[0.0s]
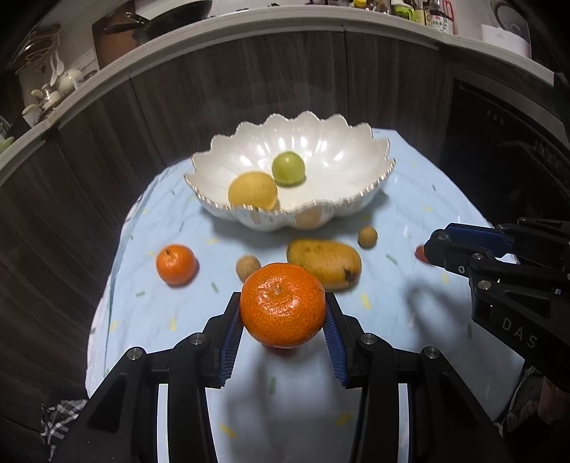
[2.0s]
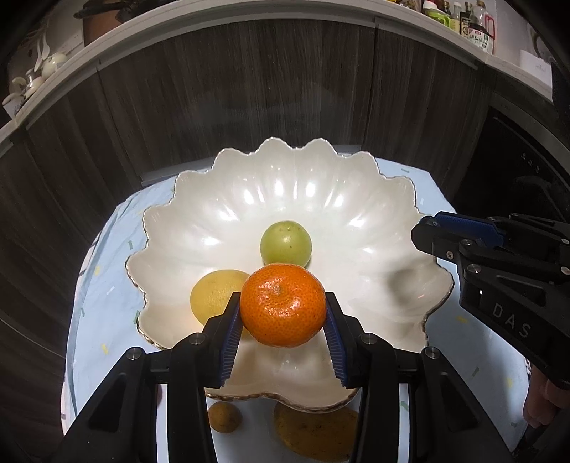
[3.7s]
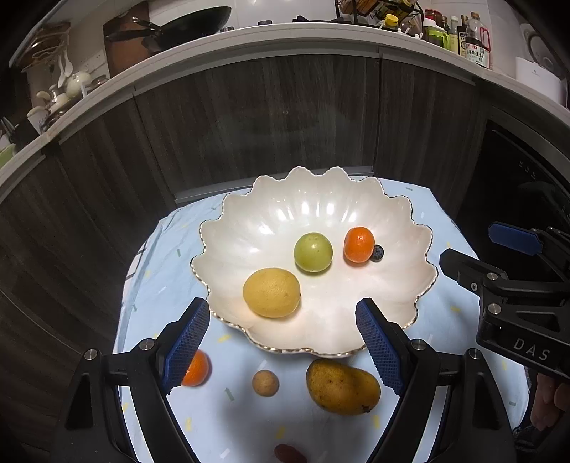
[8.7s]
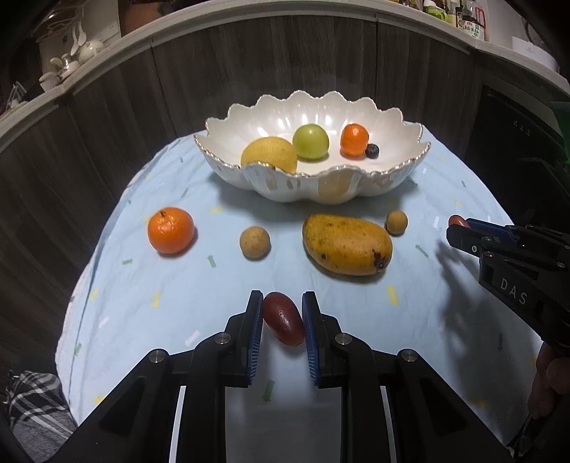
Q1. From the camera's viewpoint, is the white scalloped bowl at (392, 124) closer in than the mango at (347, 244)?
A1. no

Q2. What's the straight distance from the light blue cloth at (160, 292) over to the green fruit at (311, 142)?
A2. 0.231 m

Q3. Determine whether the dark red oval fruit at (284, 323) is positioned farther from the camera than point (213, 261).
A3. no

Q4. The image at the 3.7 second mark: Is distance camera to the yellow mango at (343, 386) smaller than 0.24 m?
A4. yes

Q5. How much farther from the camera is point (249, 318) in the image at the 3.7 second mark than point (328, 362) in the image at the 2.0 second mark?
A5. 0.072 m

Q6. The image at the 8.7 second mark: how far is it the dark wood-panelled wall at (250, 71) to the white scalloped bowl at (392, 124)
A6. 0.396 m

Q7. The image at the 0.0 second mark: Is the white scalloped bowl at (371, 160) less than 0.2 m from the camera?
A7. no

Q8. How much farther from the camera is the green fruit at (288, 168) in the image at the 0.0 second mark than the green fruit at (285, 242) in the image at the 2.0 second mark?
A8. 0.101 m

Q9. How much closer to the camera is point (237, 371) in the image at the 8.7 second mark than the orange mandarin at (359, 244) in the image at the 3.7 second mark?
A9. 0.189 m

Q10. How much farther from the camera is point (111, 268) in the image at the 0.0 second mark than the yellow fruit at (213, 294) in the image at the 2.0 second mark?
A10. 0.533 m

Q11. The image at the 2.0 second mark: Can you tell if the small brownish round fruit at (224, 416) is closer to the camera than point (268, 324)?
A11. no

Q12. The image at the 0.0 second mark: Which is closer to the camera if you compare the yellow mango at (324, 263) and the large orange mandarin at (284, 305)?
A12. the large orange mandarin

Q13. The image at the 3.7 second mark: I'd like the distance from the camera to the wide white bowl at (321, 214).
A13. 0.336 m

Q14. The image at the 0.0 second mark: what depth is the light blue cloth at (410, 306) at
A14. 0.174 m

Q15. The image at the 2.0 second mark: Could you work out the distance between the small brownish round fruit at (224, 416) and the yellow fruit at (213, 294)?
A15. 0.096 m

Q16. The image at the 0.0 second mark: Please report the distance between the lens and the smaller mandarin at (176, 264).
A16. 0.209 m

